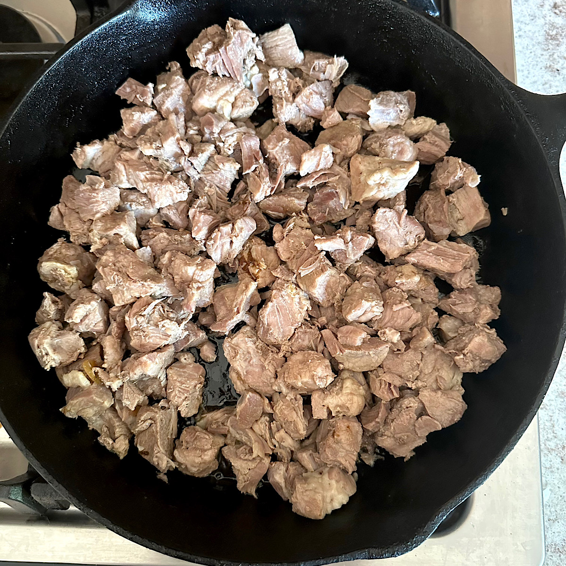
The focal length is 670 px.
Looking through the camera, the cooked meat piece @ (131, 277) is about 35.3 cm away.
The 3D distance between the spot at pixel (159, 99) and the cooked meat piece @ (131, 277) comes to 10.4 cm.
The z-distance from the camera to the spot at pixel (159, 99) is 37.8 cm.
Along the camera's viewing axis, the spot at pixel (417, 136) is 38.3 cm out.
